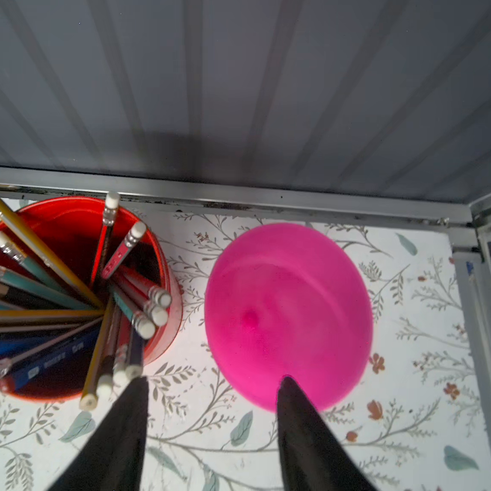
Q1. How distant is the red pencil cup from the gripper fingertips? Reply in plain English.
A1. Approximately 0.145 m.

